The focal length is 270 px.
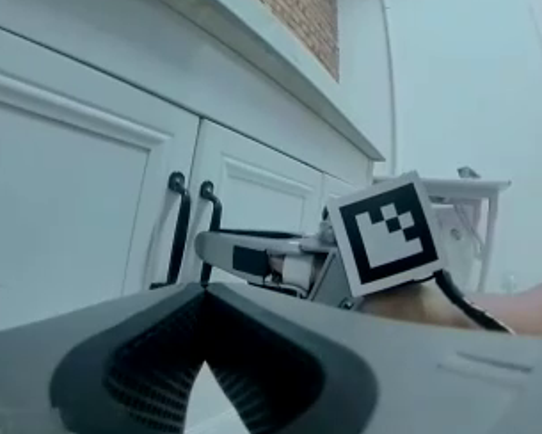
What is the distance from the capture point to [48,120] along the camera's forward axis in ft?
0.45

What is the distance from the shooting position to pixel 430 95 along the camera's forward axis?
1400 millimetres

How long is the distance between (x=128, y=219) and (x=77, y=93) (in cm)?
11.4

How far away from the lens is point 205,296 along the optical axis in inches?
4.13

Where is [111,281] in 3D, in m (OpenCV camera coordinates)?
(-0.131, 0.062, 0.207)

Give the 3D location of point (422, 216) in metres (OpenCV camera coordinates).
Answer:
(0.100, 0.003, 0.181)

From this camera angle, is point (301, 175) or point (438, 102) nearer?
point (301, 175)

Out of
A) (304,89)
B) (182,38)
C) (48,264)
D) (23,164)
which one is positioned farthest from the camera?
(304,89)

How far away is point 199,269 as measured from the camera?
288mm

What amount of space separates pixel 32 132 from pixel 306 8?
1.66 metres

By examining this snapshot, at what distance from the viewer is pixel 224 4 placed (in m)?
0.20

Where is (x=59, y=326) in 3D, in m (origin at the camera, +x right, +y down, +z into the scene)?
(-0.056, 0.035, 0.062)

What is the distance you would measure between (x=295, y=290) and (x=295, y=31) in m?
1.40

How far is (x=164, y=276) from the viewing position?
250mm

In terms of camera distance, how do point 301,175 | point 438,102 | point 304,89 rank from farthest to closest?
point 438,102 → point 301,175 → point 304,89

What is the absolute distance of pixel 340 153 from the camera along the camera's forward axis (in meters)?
0.57

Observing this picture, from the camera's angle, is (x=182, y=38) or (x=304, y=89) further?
(x=304, y=89)

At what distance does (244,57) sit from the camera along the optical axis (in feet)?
0.95

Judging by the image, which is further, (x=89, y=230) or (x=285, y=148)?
(x=285, y=148)

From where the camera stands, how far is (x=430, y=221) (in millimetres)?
180

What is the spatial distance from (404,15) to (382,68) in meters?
0.41

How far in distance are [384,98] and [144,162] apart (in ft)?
5.51

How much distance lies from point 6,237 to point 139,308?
0.469ft
